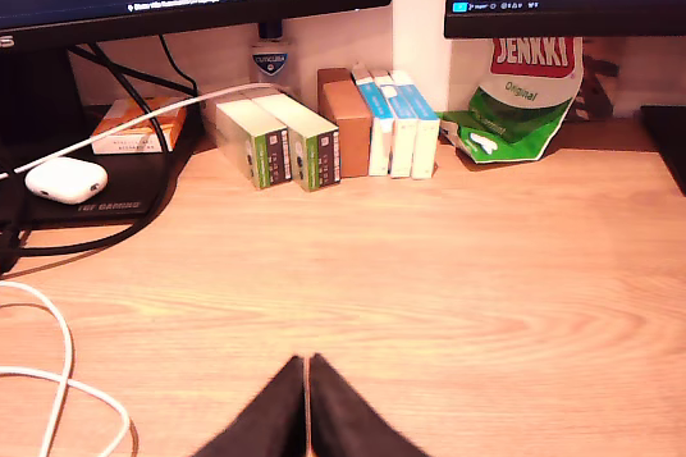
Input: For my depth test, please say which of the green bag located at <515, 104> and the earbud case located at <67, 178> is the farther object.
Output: The green bag.
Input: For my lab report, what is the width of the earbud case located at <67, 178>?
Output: Around 6.4 centimeters.
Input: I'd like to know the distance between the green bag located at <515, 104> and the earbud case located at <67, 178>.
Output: Around 39.9 centimeters.
